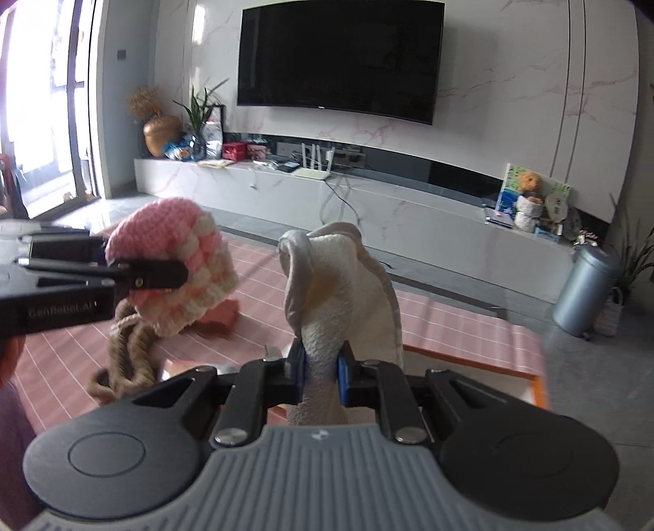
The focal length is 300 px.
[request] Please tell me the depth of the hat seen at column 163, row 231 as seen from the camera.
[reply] 16.4 centimetres
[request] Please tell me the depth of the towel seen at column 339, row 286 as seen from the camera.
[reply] 13.5 centimetres
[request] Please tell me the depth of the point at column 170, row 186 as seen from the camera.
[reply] 207.6 centimetres
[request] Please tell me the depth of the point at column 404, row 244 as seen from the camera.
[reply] 154.0 centimetres
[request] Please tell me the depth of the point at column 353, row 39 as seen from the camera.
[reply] 124.4 centimetres
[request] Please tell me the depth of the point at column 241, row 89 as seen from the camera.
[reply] 163.7 centimetres
